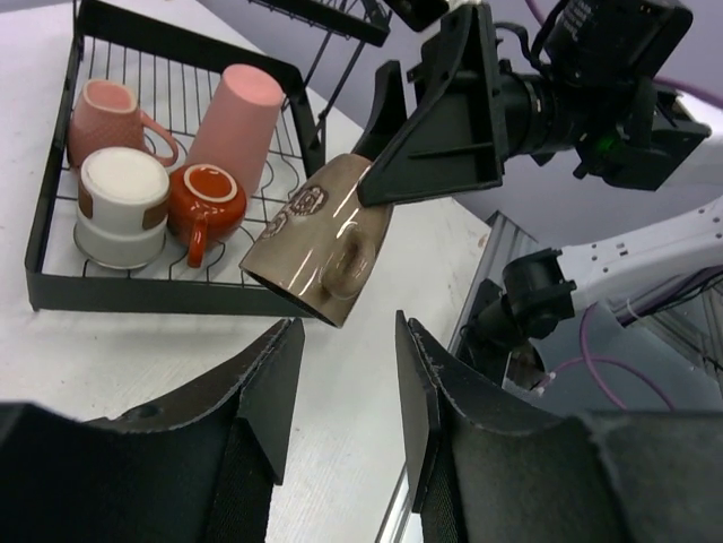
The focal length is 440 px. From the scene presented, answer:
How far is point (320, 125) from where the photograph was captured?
569 mm

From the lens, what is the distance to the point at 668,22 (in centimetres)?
26.1

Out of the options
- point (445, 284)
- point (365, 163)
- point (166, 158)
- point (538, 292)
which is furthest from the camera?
point (445, 284)

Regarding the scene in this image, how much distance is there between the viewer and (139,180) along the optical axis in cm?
36.0

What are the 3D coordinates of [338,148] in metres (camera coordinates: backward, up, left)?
(-0.710, 0.203, 0.049)

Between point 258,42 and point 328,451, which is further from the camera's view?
point 258,42

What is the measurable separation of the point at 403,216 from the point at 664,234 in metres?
0.348

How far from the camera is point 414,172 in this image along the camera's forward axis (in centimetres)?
24.2

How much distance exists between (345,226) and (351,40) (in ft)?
2.091

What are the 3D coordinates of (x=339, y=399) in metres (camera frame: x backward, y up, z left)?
(-0.462, -0.131, 0.030)

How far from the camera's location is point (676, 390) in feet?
2.574

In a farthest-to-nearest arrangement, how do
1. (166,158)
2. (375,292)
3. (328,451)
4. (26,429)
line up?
(375,292) → (166,158) → (328,451) → (26,429)

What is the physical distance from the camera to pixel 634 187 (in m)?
0.338

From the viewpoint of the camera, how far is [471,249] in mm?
732

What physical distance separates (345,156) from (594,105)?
19.6 centimetres

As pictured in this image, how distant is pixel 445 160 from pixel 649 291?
2.300 feet

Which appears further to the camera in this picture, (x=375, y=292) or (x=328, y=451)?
(x=375, y=292)

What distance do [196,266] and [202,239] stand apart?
28 mm

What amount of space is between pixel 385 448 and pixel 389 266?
0.247 m

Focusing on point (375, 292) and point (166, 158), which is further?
point (375, 292)

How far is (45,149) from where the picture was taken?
45.9cm

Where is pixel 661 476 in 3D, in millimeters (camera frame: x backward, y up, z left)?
(-34, -16, -23)

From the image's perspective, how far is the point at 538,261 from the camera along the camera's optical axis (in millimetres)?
521
